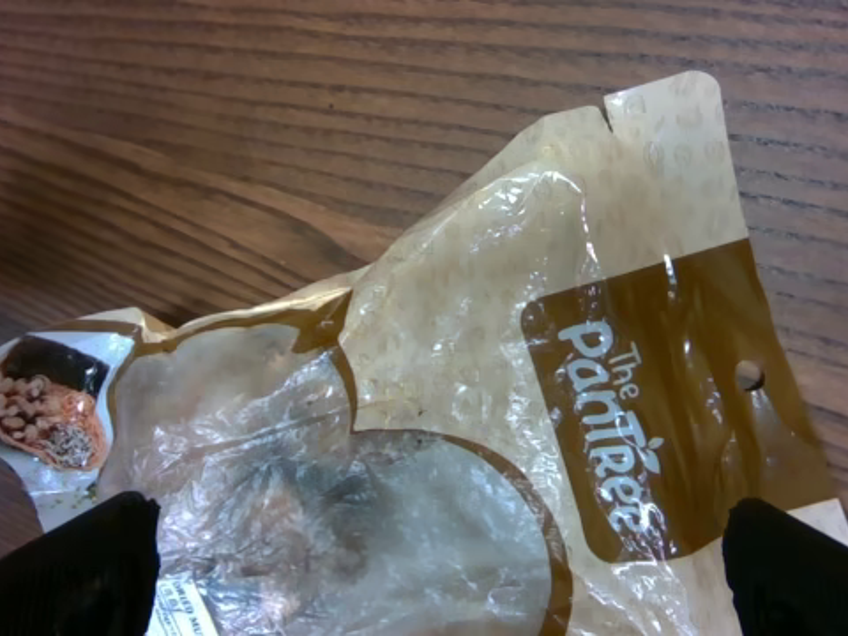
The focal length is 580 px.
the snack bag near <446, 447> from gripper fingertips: 5.1 centimeters
